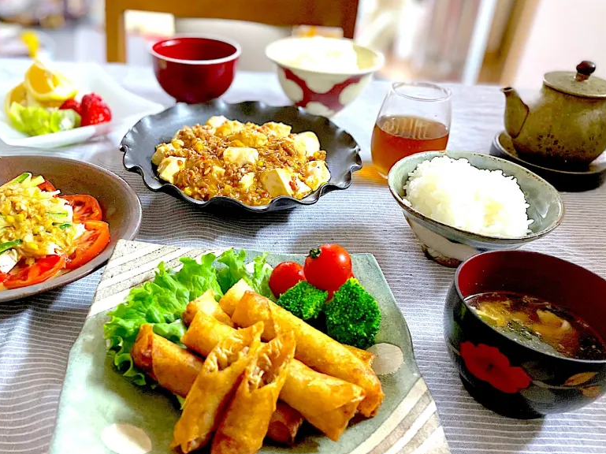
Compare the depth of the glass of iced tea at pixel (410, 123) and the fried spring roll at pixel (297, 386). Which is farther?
the glass of iced tea
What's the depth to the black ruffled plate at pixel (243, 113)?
29.5 inches
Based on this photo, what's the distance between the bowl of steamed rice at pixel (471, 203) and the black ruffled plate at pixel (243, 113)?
10.2 inches
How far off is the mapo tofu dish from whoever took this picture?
25.3 inches
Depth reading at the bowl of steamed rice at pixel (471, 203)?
22.8 inches
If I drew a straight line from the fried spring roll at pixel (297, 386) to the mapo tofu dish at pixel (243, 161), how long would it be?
10.2 inches
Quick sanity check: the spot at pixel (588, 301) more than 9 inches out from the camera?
yes
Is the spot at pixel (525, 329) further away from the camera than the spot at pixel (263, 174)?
no
